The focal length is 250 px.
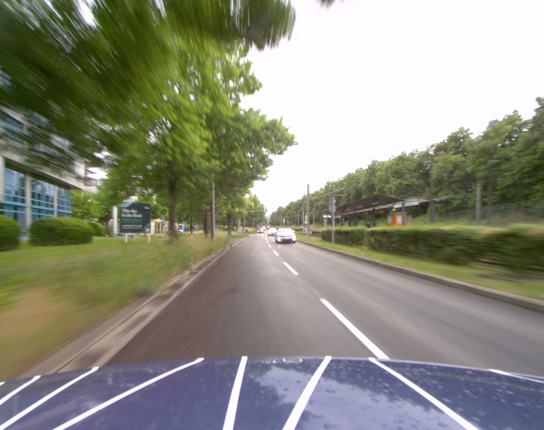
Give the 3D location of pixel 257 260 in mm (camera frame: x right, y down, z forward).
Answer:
(-816, 2347, 12631)

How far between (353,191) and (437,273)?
77546 mm

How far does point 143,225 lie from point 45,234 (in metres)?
9.01

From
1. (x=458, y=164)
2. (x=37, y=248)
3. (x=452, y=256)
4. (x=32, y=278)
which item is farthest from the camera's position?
(x=458, y=164)

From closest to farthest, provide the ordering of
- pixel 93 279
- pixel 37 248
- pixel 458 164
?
pixel 93 279 < pixel 37 248 < pixel 458 164

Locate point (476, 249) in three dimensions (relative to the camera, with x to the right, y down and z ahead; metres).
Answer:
(6.47, 1.15, 8.67)

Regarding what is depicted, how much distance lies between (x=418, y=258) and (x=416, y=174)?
5556 centimetres

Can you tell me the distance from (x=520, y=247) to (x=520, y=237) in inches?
11.6

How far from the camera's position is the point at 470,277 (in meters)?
7.25

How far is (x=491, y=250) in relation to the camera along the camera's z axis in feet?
26.3

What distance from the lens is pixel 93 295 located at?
4343 mm

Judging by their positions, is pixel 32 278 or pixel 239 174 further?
pixel 239 174

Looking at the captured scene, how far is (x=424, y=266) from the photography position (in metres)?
9.11

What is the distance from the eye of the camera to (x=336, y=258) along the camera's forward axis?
12.5 meters

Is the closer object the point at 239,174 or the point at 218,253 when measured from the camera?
the point at 239,174

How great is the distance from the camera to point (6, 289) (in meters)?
2.81

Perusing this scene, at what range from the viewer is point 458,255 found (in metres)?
8.91

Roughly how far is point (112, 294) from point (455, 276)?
851 cm

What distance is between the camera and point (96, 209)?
44.1 meters

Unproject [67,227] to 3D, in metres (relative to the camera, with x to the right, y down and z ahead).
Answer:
(-14.33, 0.88, 15.84)

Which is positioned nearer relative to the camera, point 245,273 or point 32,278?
point 32,278

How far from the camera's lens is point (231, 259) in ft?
43.9

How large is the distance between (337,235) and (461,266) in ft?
39.6
